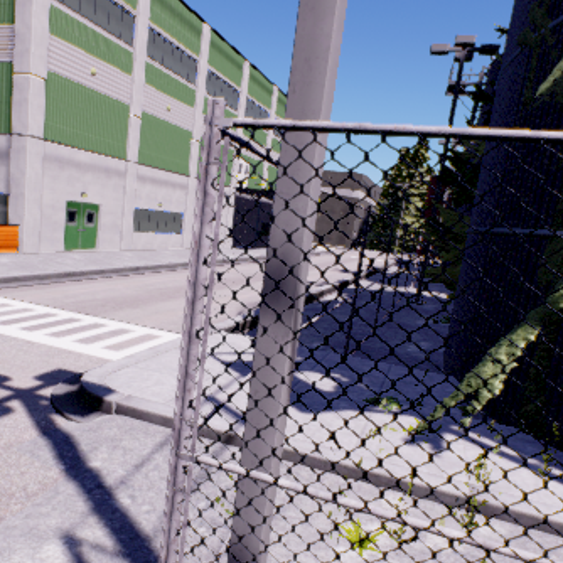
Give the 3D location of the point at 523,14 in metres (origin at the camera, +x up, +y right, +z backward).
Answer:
(4.65, 4.17, -10.51)

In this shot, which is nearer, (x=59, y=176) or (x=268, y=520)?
(x=268, y=520)

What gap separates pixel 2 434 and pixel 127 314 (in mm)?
7934

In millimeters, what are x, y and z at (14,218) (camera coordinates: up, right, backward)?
(2785, -12028, -23221)

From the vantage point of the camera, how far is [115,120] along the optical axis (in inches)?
1142

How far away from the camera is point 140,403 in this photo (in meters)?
6.74

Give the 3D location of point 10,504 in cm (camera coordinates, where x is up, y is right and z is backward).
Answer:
(-204, -248, -452)

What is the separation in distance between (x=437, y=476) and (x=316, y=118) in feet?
15.4

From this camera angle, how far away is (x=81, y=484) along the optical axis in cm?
491

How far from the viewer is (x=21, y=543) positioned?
154 inches

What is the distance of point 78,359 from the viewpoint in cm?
918

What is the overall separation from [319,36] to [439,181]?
782 inches

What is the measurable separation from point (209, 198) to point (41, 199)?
24.5 m

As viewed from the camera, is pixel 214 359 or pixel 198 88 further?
pixel 198 88

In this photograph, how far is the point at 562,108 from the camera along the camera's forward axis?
8.39 meters

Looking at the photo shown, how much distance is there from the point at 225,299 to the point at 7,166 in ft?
41.8

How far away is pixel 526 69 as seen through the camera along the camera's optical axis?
9.70 metres

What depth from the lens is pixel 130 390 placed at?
23.8 feet

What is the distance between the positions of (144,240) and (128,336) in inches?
908

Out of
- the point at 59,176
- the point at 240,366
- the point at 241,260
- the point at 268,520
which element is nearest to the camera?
the point at 268,520

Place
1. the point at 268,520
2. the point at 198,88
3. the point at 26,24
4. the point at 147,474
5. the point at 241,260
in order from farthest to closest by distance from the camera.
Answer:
the point at 198,88 → the point at 241,260 → the point at 26,24 → the point at 147,474 → the point at 268,520

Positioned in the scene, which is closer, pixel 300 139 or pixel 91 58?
pixel 300 139

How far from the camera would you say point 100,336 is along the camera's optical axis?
1106 cm
